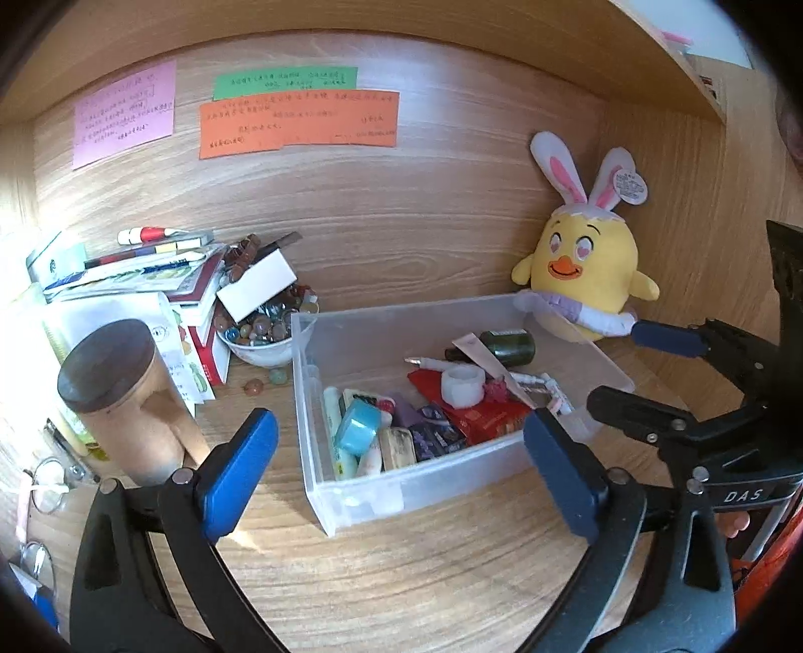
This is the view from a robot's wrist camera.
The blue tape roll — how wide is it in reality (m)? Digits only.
0.025

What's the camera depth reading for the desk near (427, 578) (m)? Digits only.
0.149

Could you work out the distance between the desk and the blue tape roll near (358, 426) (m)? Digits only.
0.116

